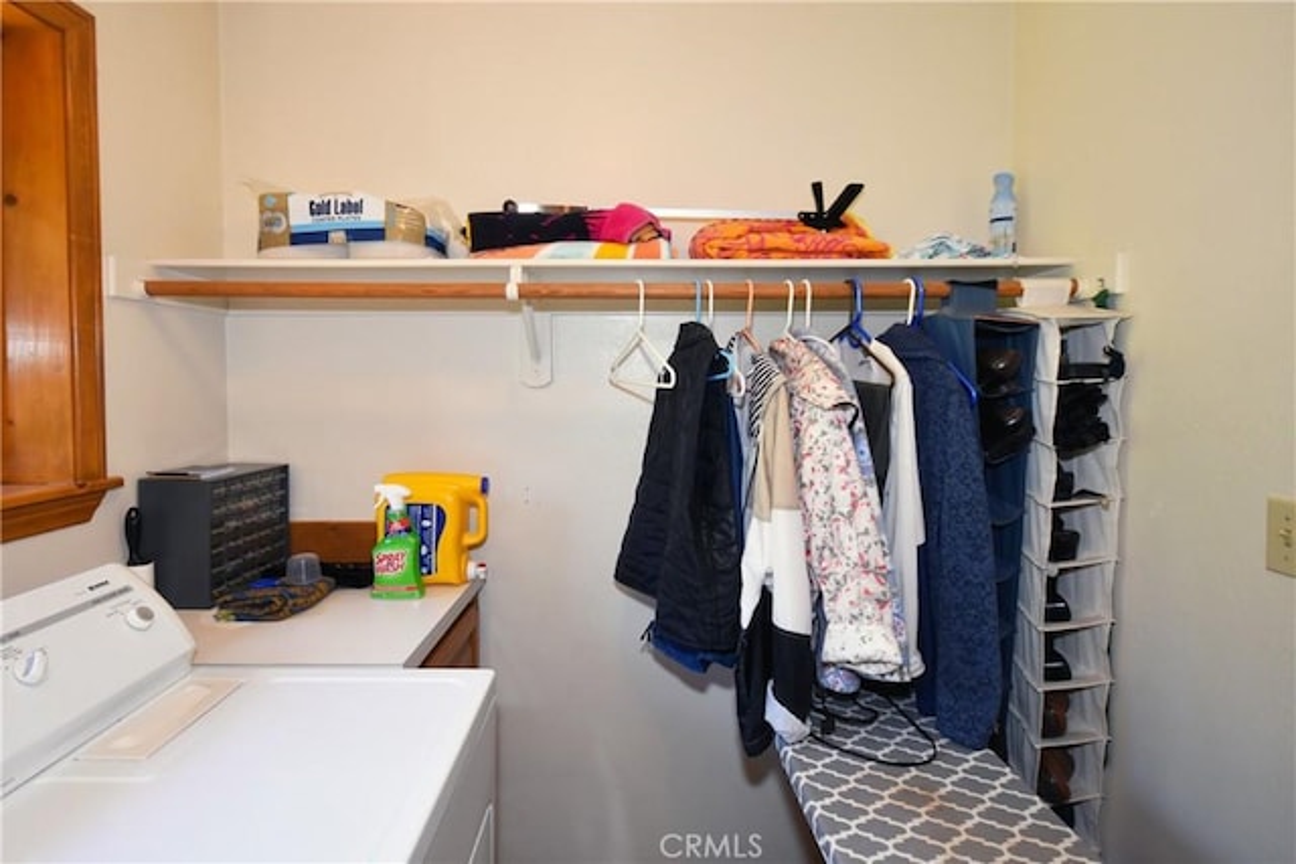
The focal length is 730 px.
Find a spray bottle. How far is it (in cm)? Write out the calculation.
Position in the image: (395, 549)
Edges: (391, 484), (397, 597)
Size in pixels = sqrt((397 - 391)**2 + (597 - 484)**2) = 113 px
Real size ~ 26.6 cm
Distance from the camera = focal length * real size / size in pixels = 730 * 26.6 / 113 = 171.8 cm
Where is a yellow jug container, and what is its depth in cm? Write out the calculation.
Position in the image: (444, 521)
Edges: (436, 472), (456, 583)
Size in pixels = sqrt((456 - 436)**2 + (583 - 472)**2) = 113 px
Real size ~ 28.2 cm
Distance from the camera = focal length * real size / size in pixels = 730 * 28.2 / 113 = 182.2 cm
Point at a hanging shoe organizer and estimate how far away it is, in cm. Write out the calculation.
Position in the image: (1068, 563)
Edges: (1060, 814), (1080, 308)
Size in pixels = sqrt((1080 - 1060)**2 + (814 - 308)**2) = 506 px
Real size ~ 111.0 cm
Distance from the camera = focal length * real size / size in pixels = 730 * 111.0 / 506 = 160.1 cm
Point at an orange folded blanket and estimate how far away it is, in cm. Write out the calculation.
Position in the image: (784, 241)
Edges: (691, 239), (889, 247)
Size in pixels = sqrt((889 - 691)**2 + (247 - 239)**2) = 198 px
Real size ~ 45.3 cm
Distance from the camera = focal length * real size / size in pixels = 730 * 45.3 / 198 = 167.0 cm
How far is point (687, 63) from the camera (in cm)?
194.2
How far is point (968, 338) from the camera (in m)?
1.530
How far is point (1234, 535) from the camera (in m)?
1.348
